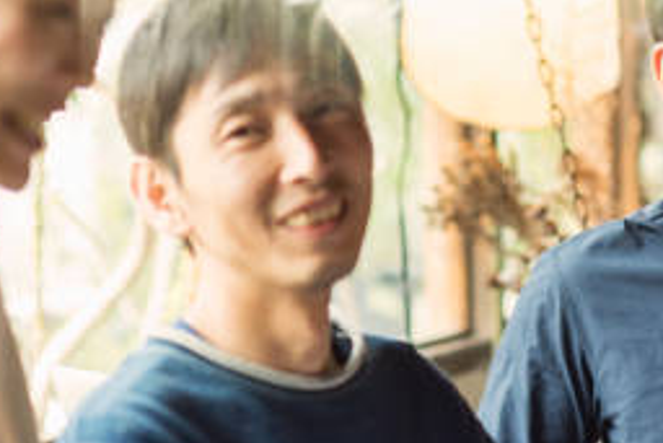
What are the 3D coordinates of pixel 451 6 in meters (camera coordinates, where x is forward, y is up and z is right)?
(1.57, 0.18, 0.10)

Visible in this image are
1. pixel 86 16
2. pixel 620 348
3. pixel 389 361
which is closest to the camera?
pixel 86 16

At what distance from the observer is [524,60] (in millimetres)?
1686

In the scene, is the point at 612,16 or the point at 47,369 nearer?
the point at 47,369

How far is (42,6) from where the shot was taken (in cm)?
92

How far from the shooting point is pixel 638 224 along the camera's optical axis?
155 centimetres

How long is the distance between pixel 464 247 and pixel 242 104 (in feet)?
1.93

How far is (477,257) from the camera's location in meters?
1.66

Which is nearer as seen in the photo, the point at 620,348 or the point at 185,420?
the point at 185,420

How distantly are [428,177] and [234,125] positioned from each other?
1.73 feet

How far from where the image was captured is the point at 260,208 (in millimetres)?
1079

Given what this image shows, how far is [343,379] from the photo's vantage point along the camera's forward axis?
113cm

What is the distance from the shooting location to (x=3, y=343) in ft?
3.03

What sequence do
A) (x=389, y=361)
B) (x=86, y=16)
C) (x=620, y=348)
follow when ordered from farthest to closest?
(x=620, y=348)
(x=389, y=361)
(x=86, y=16)

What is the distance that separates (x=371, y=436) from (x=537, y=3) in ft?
2.17

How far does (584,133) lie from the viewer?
1770mm

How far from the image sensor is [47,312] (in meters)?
1.13

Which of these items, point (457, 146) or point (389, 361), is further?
point (457, 146)

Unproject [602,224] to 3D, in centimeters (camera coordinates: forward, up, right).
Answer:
(160, 0, 24)

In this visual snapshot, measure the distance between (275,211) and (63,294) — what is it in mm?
152

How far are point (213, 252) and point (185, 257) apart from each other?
3 cm

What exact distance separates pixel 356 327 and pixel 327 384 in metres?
0.11

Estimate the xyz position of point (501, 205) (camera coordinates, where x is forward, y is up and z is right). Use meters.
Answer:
(1.67, 0.01, 0.15)
